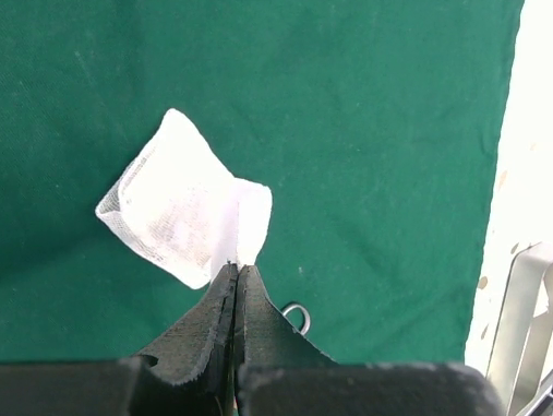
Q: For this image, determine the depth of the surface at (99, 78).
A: 0.146 m
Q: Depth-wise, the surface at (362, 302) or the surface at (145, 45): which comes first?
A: the surface at (145, 45)
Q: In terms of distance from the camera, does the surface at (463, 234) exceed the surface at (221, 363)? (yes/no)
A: yes
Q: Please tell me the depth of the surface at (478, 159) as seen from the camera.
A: 0.332 m
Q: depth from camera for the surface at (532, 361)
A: 0.526 m
